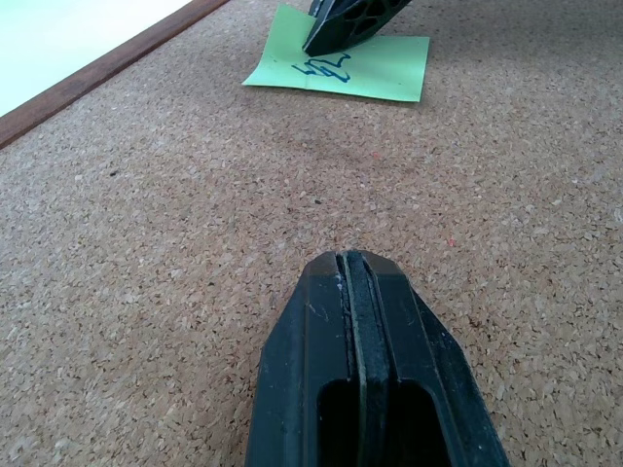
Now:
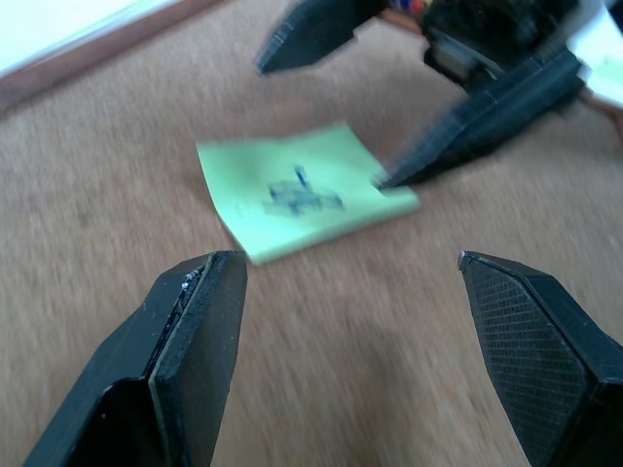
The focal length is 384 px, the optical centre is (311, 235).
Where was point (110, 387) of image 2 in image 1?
on the gripper
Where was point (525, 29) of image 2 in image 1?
out of view
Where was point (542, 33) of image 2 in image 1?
out of view
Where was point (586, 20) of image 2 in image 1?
out of view
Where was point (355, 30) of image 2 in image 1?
out of view
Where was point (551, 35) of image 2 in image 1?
out of view
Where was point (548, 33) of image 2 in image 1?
out of view
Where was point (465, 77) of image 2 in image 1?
out of view
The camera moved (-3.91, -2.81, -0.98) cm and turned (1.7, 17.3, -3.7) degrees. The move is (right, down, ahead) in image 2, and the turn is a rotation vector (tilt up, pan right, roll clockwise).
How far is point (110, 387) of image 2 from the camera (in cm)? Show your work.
Match in image 1: it moves with the camera, so can't triangulate
Depth by eye ~ 5.4 cm
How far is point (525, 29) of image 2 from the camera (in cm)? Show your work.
Match in image 1: out of view, so can't triangulate
Depth by eye ~ 13.5 cm
